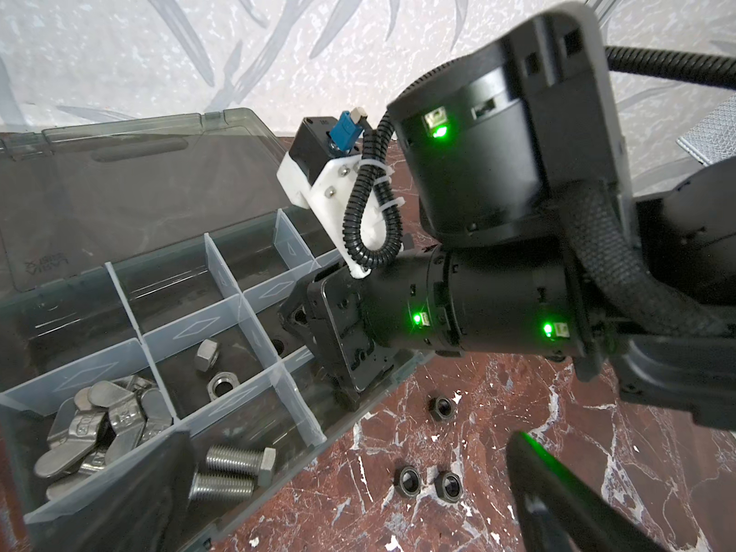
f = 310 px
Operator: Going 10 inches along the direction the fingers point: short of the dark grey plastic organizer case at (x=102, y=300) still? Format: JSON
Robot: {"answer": false}
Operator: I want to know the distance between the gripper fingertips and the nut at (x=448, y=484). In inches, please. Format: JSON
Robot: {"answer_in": 9.5}
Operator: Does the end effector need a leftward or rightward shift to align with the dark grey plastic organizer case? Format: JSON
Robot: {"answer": "left"}
